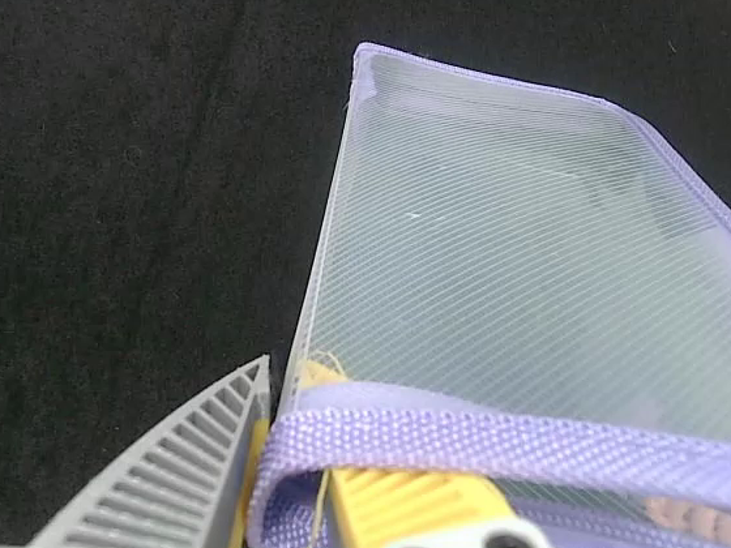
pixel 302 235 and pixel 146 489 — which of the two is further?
pixel 302 235

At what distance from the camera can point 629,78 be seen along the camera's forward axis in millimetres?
262

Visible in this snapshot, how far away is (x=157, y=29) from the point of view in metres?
0.24

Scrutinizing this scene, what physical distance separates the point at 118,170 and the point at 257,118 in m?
0.06

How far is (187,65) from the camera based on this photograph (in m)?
0.24

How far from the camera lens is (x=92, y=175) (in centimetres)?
22.7

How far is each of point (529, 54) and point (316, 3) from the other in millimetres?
93

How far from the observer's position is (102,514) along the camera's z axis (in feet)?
0.27

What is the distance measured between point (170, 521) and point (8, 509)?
172mm

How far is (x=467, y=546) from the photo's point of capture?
0.07 m

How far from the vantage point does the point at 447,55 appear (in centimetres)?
25.1

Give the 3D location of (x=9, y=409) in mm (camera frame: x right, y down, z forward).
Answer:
(-131, 50, 216)

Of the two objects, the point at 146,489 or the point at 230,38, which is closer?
the point at 146,489

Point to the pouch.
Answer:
(516, 264)

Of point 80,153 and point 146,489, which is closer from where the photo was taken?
point 146,489

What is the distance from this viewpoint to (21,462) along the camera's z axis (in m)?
0.21

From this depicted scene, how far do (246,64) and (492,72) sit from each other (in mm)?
104

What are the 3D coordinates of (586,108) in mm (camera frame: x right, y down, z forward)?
(95, -71, 255)
